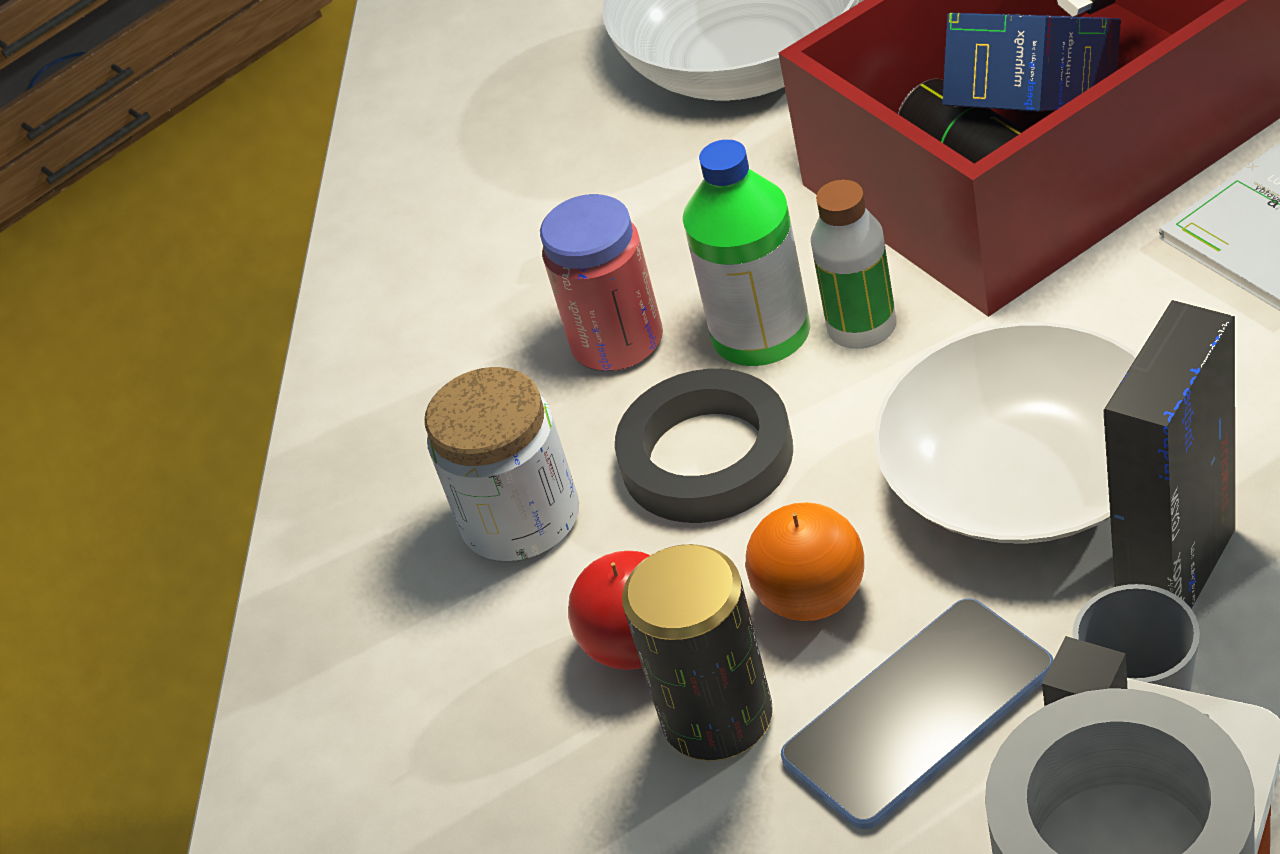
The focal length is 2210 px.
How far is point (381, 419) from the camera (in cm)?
151.6
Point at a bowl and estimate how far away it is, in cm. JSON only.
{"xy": [714, 41], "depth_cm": 173.1}
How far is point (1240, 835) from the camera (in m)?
0.906
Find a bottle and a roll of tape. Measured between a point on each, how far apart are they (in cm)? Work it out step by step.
Bottle: at (745, 260), depth ≈ 141.2 cm
Roll of tape: at (715, 487), depth ≈ 137.9 cm
Difference across the image ≈ 14.6 cm
Depth difference = 141.2 − 137.9 = 3.3 cm
Straight-line distance = √(difference across the image² + depth difference²) = √(14.6² + 3.3²) = 15.0 cm
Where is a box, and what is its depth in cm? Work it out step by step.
Pixel: (1174, 453)
Edges: (1168, 305), (1170, 591)
Size in pixels = √((1170 − 1168)² + (591 − 305)²) = 286 px
Actual size ≈ 16.1 cm
Distance from the camera = focal length × actual size / size in pixels = 2210 × 16.1 / 286 = 124.4 cm
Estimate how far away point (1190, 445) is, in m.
1.179
